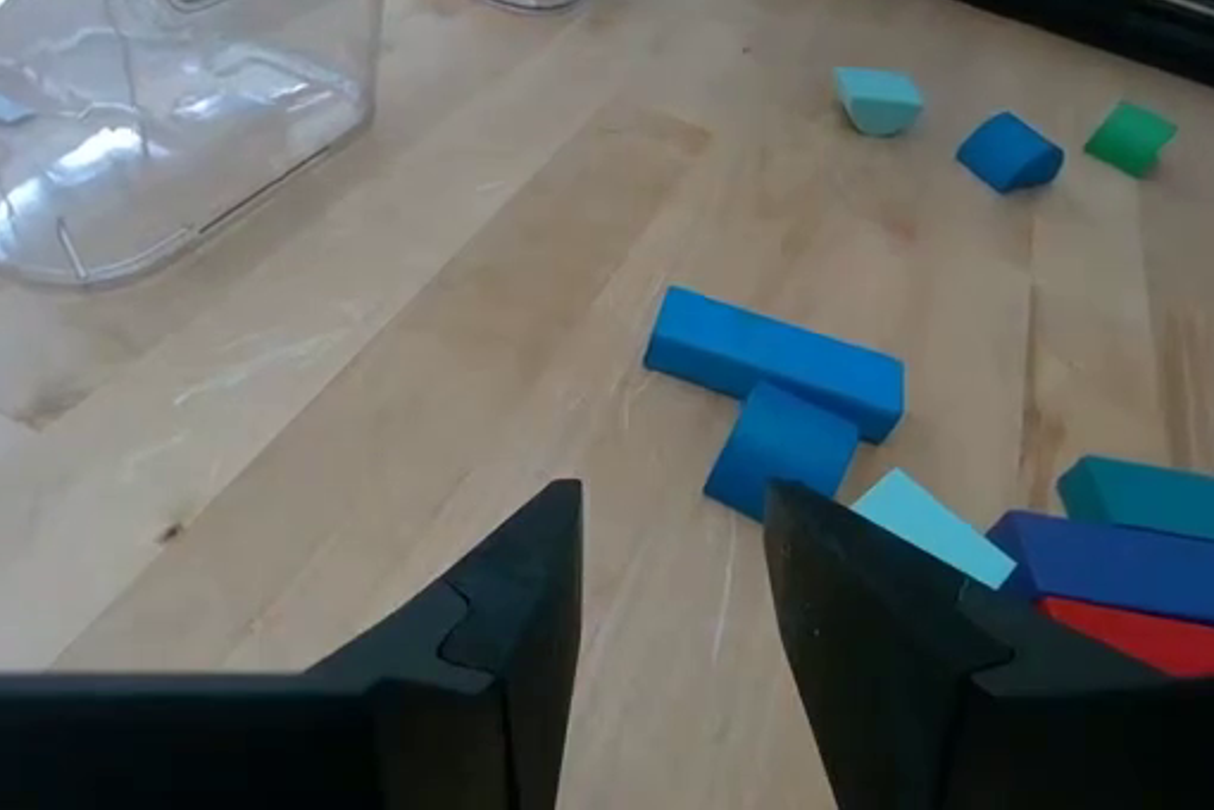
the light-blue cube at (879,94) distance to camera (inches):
13.7
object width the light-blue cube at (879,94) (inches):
1.5
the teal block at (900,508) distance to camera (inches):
7.5
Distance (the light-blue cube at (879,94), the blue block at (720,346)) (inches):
7.8
